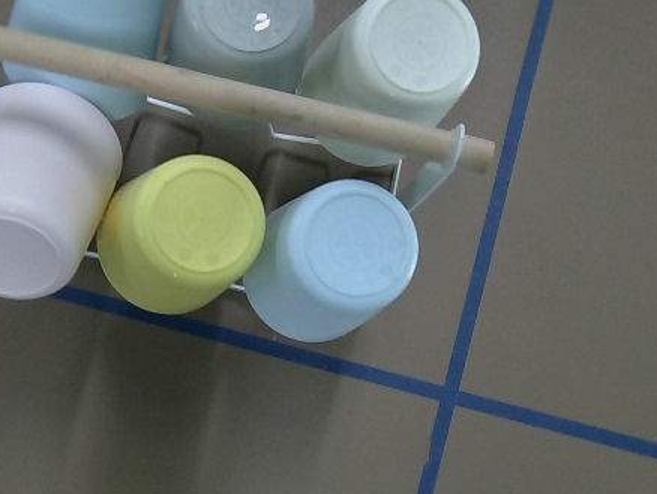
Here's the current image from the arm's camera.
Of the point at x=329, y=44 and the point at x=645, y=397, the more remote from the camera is the point at x=645, y=397.
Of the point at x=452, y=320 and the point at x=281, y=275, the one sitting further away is the point at x=452, y=320.
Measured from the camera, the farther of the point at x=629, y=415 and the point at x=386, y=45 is the point at x=629, y=415.
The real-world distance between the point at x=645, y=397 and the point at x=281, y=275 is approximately 28.7 cm.
